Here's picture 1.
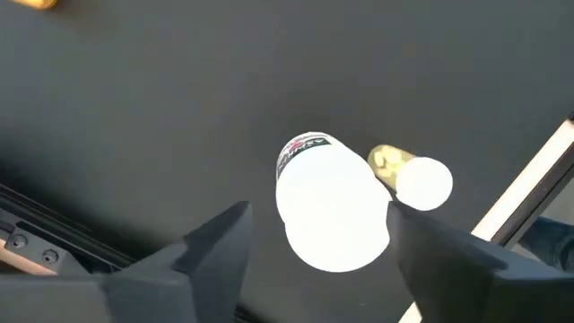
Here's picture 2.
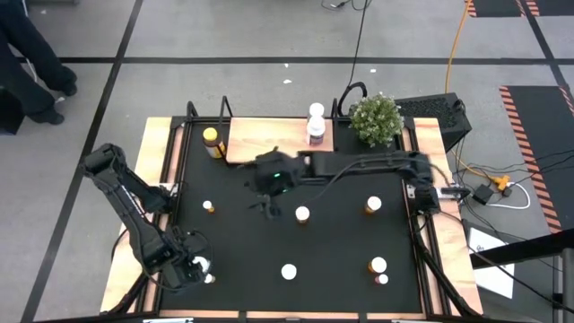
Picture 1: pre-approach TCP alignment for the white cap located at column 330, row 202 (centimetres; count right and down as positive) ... (0.6, -0.3)
